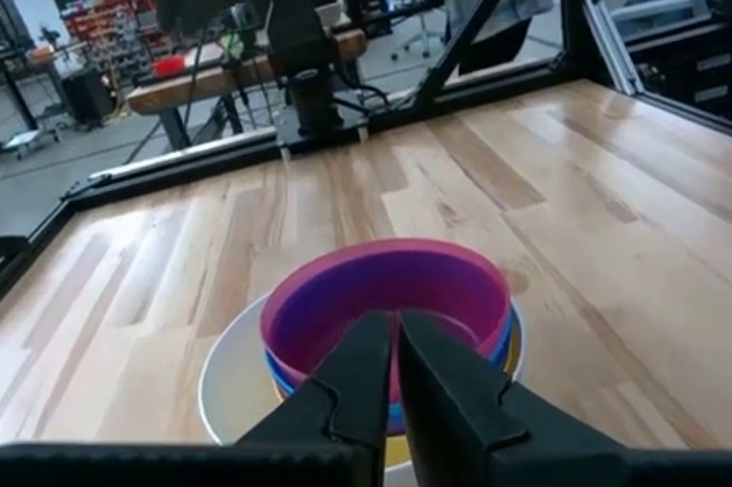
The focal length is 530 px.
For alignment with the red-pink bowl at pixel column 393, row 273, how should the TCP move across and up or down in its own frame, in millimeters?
right: 17 millimeters, then down: 59 millimeters

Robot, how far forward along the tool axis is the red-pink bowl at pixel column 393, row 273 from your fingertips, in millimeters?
183 millimeters

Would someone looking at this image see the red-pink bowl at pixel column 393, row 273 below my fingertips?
no

